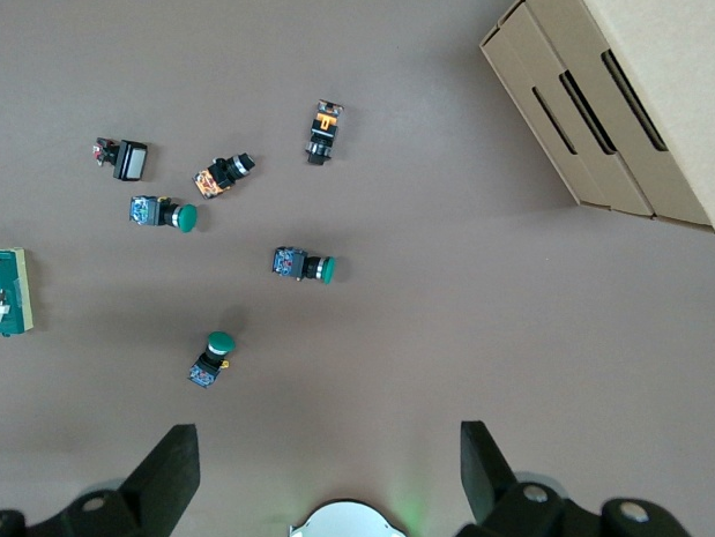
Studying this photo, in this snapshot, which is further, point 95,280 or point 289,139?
point 95,280

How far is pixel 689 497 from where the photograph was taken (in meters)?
0.68

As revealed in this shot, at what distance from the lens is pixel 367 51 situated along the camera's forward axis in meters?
0.55

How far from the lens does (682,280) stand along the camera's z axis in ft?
1.97

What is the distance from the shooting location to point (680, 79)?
31.4cm

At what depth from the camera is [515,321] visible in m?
0.63

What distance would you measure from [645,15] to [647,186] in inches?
5.75

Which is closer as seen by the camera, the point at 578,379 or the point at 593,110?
the point at 593,110

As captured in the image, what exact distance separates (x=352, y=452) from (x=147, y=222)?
1.470 ft

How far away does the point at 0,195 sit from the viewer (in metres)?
0.62

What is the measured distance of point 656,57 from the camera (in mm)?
312

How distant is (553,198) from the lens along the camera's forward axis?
1.916ft

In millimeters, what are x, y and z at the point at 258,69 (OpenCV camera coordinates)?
(-126, -252, 564)

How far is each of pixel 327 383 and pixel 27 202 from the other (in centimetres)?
49.3

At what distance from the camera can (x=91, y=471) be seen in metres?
0.72

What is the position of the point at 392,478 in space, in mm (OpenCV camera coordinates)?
(54, 328, 695)

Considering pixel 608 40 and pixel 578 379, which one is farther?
pixel 578 379

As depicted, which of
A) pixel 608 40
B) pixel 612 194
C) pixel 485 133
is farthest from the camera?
pixel 485 133

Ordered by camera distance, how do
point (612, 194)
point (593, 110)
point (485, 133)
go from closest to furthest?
point (593, 110)
point (612, 194)
point (485, 133)

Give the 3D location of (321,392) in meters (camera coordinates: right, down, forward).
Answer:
(-0.053, 0.184, 0.666)

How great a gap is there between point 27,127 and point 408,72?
510 mm

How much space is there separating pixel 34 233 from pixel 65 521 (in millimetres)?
666

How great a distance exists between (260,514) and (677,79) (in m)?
0.78
